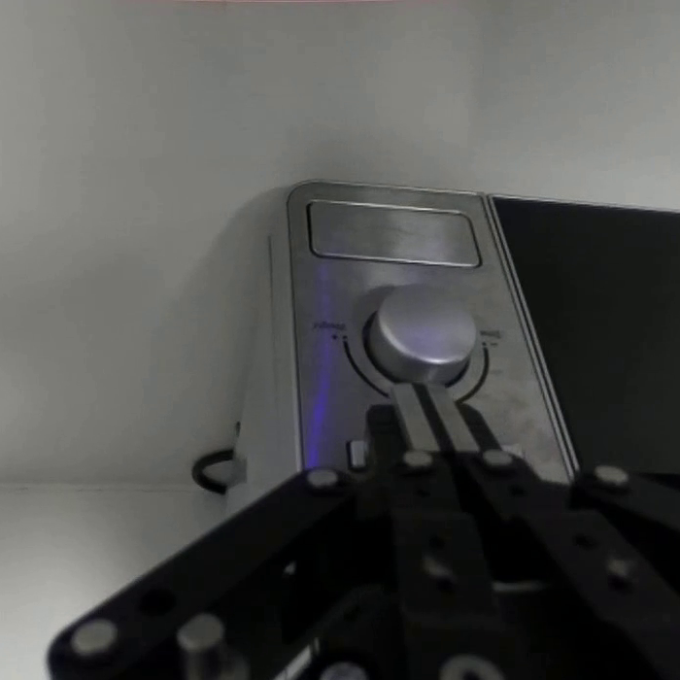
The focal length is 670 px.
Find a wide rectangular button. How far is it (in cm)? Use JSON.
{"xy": [395, 234], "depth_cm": 23.1}
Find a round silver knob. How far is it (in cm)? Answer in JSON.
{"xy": [421, 334], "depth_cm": 19.1}
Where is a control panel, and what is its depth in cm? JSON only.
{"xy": [321, 407], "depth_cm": 18.5}
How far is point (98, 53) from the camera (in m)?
0.210
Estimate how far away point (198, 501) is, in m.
0.476
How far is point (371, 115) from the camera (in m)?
0.233
